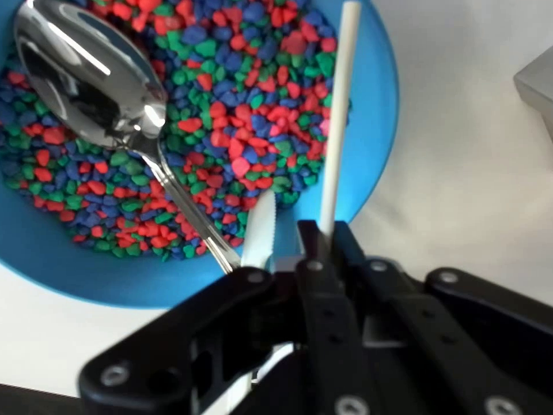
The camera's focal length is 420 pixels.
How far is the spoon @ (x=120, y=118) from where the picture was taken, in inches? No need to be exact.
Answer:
approximately 6 in
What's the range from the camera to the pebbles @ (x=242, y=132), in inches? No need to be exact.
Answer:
approximately 7 in
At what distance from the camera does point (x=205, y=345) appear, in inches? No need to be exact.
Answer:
approximately 4 in
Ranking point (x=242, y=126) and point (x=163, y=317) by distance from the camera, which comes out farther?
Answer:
point (x=242, y=126)
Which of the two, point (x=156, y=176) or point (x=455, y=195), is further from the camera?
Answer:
point (x=455, y=195)
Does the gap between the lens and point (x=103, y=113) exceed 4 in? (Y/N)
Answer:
Y
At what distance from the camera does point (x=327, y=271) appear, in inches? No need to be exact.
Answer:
approximately 5 in
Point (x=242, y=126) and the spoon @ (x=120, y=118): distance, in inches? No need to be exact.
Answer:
approximately 2 in
